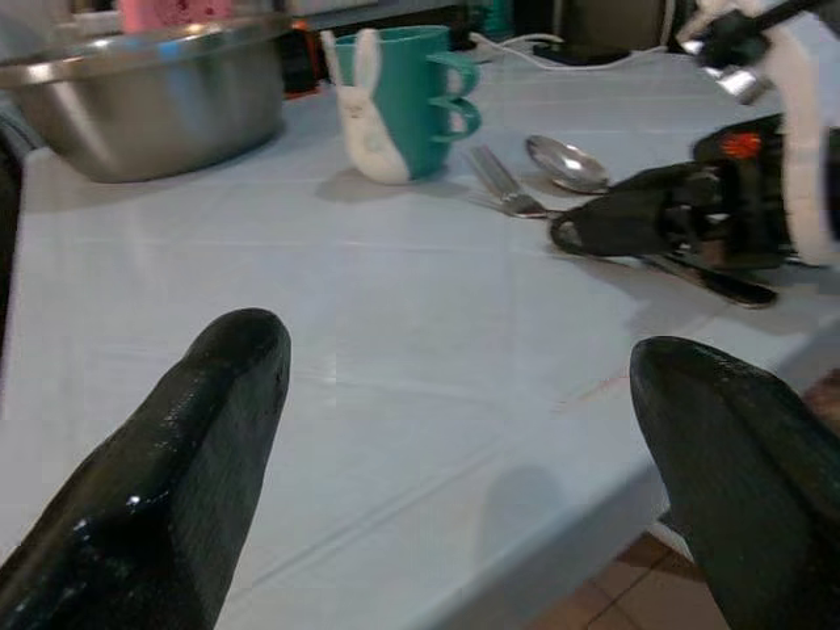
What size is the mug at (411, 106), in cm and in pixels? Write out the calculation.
Physical size ≈ 10.9 cm
Edge pixels: (394, 29), (427, 174)
Size in pixels = sqrt((427 - 394)^2 + (174 - 29)^2) = 149 px
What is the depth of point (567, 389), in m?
0.195
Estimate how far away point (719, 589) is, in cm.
7.4
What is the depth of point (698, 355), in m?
0.085
